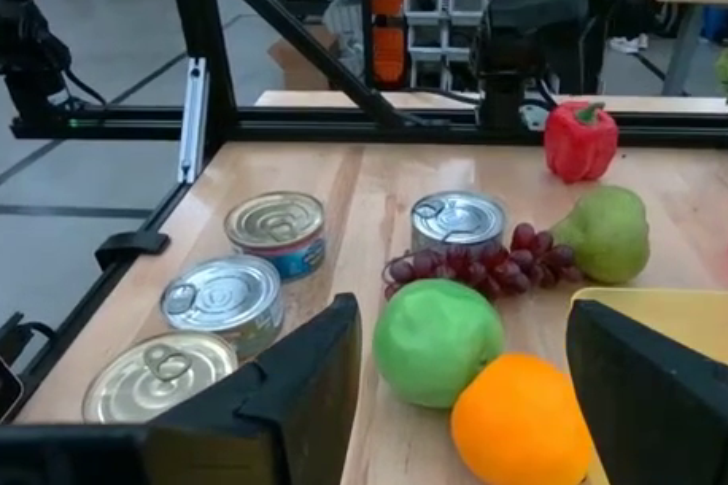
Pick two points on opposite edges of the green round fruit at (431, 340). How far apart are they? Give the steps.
Real size ≈ 7.9 cm
Edge pixels: (390, 386), (477, 291)
Size in the image = √((477 - 390)² + (386 - 291)²) = 129 px
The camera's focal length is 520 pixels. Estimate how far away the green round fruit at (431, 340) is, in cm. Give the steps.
Distance = focal length · real size / size in the image = 520 · 7.9 / 129 = 31.8 cm
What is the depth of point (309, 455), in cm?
7.0
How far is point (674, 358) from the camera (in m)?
0.074
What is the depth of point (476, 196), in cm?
48.7
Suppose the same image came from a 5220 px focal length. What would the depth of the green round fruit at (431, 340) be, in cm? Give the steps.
Distance = focal length · real size / size in the image = 5220 · 7.9 / 129 = 319.7 cm
